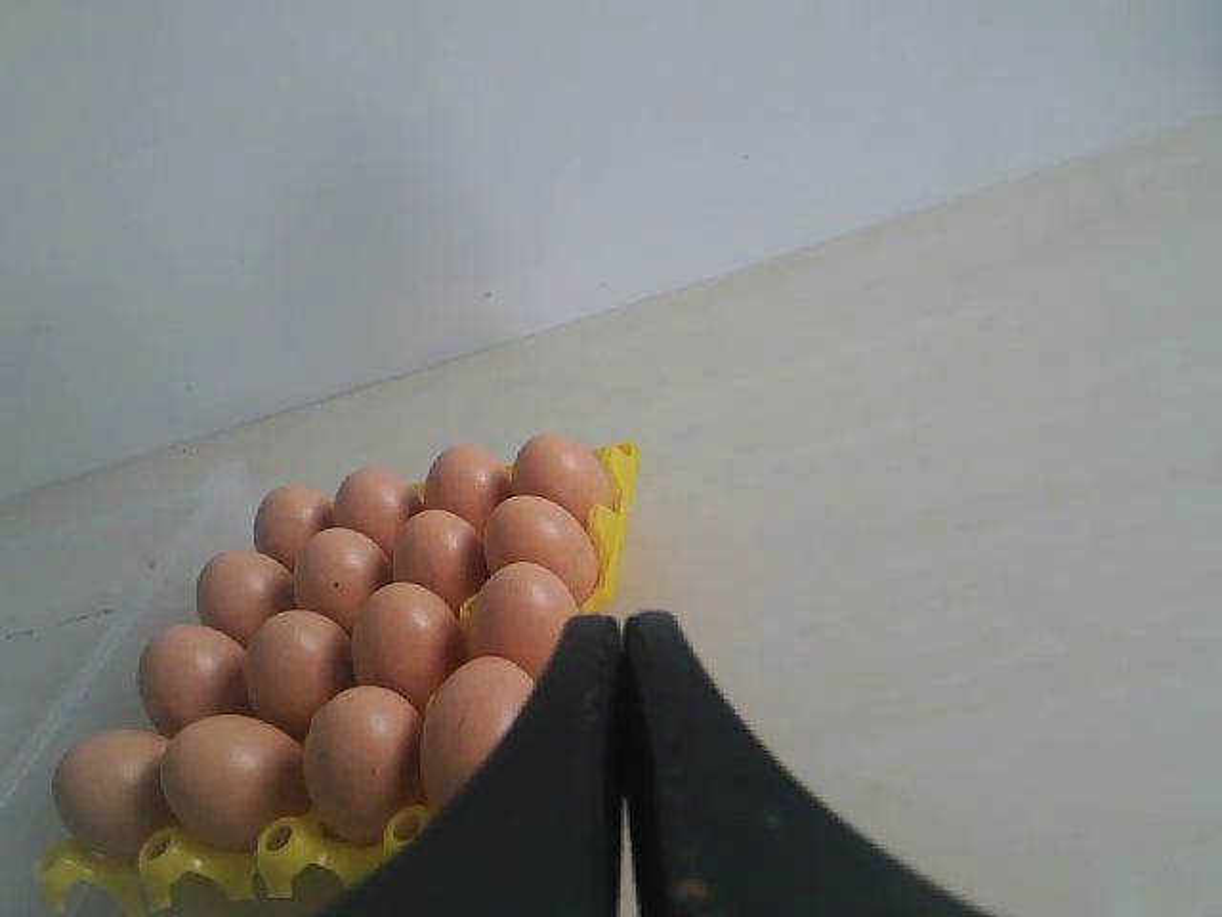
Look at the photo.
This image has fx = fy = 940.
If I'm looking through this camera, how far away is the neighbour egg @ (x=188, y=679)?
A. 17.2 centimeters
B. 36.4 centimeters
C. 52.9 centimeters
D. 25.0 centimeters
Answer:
B
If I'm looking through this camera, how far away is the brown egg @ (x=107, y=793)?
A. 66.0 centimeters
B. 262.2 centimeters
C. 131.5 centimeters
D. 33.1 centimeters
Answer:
D
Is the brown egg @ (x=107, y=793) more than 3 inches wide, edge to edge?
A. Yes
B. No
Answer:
B
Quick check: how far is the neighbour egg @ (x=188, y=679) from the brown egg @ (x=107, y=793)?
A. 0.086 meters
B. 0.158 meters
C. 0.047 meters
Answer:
C
